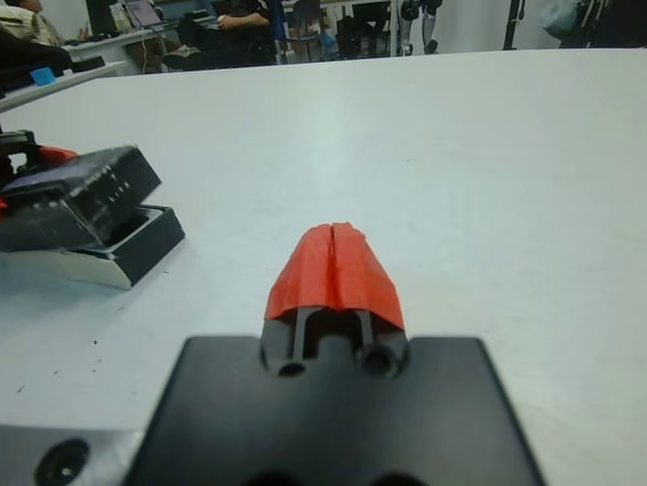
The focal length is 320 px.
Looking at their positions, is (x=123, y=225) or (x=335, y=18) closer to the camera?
(x=123, y=225)

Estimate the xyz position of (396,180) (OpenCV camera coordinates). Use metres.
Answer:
(0.054, -0.046, 0.239)

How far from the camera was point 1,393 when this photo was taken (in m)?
0.12

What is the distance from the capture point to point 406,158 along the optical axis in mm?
268

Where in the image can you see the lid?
[77,197]

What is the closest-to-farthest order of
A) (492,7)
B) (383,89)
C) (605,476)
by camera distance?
(605,476) < (383,89) < (492,7)

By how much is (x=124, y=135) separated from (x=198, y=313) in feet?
1.16

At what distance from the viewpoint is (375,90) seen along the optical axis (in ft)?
1.47

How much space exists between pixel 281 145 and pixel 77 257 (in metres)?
0.21

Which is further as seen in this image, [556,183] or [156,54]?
[156,54]

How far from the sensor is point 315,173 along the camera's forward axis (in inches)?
10.36

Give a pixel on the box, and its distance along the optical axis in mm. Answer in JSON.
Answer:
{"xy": [124, 252], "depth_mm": 165}

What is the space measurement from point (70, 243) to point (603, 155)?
34.8 cm

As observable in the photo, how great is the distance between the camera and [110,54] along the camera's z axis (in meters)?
1.86

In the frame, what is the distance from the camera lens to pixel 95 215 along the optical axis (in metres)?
0.16

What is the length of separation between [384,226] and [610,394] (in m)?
0.12

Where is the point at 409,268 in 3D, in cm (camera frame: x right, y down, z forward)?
(4.2, 1.3, 15.6)

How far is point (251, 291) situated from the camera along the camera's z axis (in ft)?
0.51

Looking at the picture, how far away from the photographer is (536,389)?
0.10 meters
